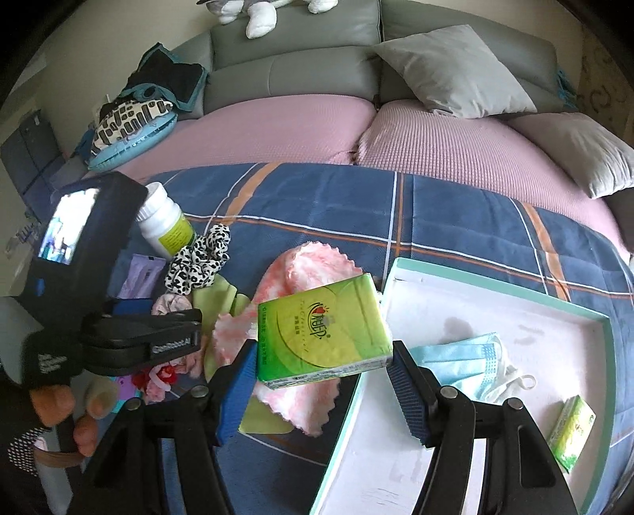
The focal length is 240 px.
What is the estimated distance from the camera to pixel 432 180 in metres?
0.31

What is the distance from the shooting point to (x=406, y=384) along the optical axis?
8.5cm

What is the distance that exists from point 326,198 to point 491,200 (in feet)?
0.79

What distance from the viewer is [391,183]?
0.999 feet

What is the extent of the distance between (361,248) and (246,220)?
0.15m

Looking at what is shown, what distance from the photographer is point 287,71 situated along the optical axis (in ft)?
2.11

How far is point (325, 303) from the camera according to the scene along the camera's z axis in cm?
11.5

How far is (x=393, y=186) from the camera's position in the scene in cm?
30.0

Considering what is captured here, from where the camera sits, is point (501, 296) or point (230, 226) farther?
point (230, 226)

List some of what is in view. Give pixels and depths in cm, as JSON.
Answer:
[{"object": "white tray", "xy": [396, 436], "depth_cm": 14.5}, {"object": "blue plaid blanket", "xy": [436, 214], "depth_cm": 26.1}, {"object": "pink cushions", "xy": [277, 127], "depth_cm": 48.7}, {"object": "green tissue pack", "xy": [321, 329], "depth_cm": 10.8}, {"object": "blue face mask", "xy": [468, 357], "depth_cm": 14.4}]

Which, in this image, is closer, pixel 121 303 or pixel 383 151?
pixel 121 303

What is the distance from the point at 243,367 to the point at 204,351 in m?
0.12

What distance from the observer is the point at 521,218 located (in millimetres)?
252

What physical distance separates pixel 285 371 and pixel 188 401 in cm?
4.5

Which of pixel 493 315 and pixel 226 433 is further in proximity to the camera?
pixel 493 315

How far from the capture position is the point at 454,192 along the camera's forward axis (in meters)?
0.29

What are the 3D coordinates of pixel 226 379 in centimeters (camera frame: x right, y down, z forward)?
(-3.6, 3.8, 8.2)

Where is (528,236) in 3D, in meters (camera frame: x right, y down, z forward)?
(0.273, -0.057, 0.231)
